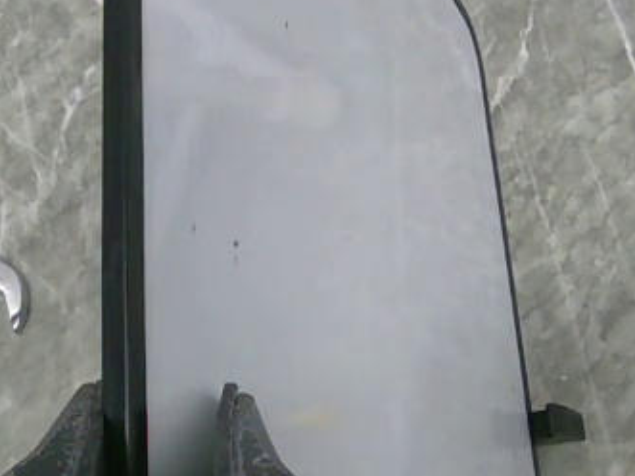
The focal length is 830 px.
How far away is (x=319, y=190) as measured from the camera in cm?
21.4

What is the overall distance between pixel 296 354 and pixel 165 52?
68 millimetres

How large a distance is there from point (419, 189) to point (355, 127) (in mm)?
59

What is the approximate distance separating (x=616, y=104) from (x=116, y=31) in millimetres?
384

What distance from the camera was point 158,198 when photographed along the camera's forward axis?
0.14 meters

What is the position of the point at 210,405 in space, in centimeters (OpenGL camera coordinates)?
(-1.9, -2.9, -14.1)

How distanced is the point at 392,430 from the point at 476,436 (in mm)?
92

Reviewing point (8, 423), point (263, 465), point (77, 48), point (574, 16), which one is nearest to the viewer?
point (263, 465)

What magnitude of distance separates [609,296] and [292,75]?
0.28 metres

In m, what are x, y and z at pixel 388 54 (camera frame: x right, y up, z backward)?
(0.024, 0.064, -0.305)

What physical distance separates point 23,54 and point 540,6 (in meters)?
0.29

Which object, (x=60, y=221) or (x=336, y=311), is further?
(x=60, y=221)

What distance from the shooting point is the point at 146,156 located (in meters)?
0.14

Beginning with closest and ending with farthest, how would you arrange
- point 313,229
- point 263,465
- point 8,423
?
point 263,465
point 313,229
point 8,423

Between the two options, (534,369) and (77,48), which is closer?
(534,369)

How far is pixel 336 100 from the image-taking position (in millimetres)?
241

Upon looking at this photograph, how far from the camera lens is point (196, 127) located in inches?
6.30

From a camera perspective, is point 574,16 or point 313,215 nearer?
point 313,215

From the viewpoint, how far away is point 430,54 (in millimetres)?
364

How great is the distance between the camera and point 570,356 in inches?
16.56

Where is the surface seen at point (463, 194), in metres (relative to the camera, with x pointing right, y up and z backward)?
(0.060, 0.017, -0.365)

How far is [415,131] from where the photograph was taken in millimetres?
316

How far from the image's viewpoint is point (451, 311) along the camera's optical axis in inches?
12.19
